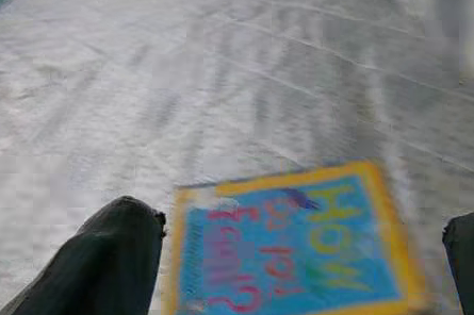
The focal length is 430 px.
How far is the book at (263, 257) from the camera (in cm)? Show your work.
Actual size: about 18.9 cm
Edge pixels: (168, 272), (405, 236)
Size in pixels = sqrt((405 - 168)^2 + (272 - 236)^2) = 240 px
Depth = focal length * actual size / size in pixels = 430 * 18.9 / 240 = 33.9 cm
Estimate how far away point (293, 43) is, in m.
0.619
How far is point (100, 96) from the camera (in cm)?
61.0
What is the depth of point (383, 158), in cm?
40.9
